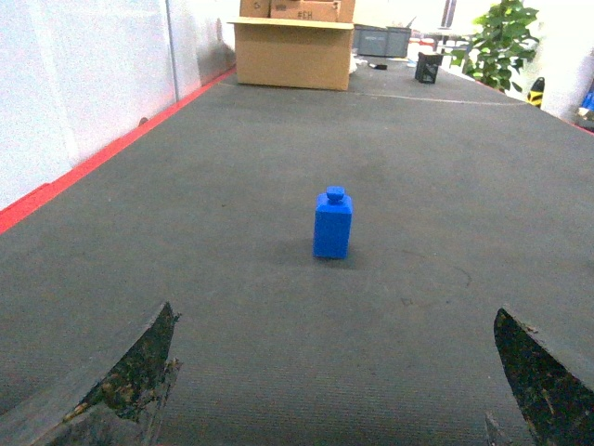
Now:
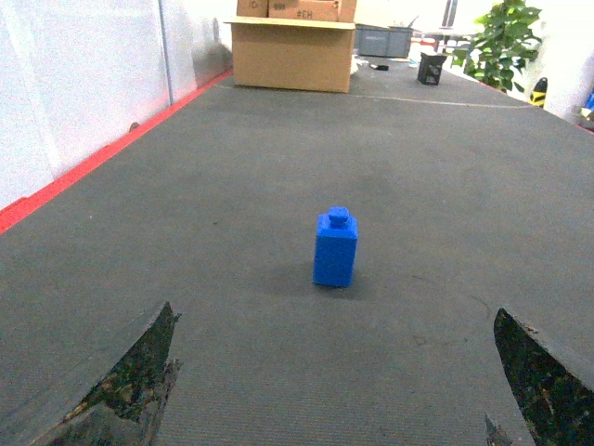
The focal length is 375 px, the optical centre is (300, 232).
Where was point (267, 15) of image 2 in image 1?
[269, 15]
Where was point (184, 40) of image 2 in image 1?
[189, 40]
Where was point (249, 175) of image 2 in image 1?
[253, 164]
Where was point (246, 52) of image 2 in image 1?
[248, 51]
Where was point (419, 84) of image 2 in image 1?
[417, 82]
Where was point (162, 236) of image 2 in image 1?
[175, 216]
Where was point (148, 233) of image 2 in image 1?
[162, 214]
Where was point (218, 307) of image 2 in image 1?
[228, 274]
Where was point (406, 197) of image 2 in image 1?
[399, 184]
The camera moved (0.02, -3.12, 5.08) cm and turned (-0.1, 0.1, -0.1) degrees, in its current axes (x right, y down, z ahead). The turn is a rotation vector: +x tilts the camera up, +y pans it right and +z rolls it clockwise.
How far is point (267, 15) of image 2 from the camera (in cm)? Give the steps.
Same point in image 1: (269, 15)
Lens distortion: small
Corrected for the turn = (269, 15) rotated by (0.1, -0.1, 0.1) degrees = (269, 14)
Parallax in x = 269 − 267 = 2 px, too small to triangulate
Depth by eye ≈ 138.9 cm
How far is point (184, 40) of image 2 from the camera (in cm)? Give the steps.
Same point in image 1: (189, 40)
Lens distortion: small
Corrected for the turn = (189, 40) rotated by (0.1, -0.1, 0.1) degrees = (189, 39)
Parallax in x = 189 − 184 = 5 px, too small to triangulate
Depth by eye ≈ 126.8 cm
